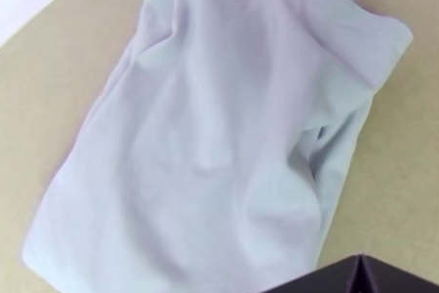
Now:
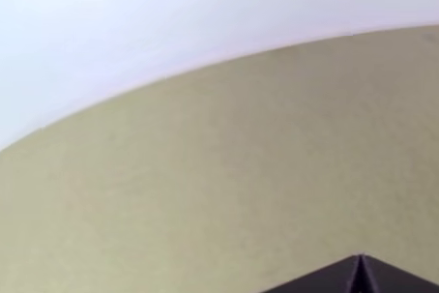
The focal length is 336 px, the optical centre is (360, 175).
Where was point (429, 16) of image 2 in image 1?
out of view
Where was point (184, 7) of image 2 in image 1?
out of view
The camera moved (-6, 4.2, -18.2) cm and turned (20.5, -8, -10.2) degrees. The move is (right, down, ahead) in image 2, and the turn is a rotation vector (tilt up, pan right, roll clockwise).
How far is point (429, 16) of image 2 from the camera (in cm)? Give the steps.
Same point in image 1: out of view, so can't triangulate
Depth: about 67.3 cm
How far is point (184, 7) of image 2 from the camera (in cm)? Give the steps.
Same point in image 1: out of view, so can't triangulate
Depth: about 34.7 cm
